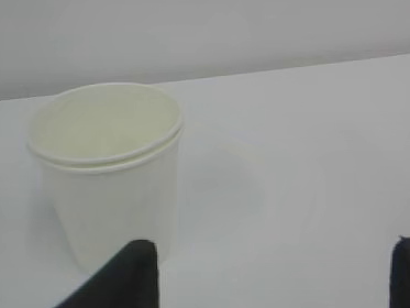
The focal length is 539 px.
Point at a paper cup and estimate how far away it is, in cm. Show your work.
Position in the image: (109, 172)
Endpoints: (48, 192), (177, 152)
Size in pixels = √((177 - 48)² + (192 - 152)²) = 135 px
True size ≈ 6.4 cm
Depth = focal length × true size / size in pixels = 539 × 6.4 / 135 = 25.6 cm
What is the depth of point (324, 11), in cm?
51.2
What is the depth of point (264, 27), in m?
0.502
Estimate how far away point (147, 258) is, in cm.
11.0
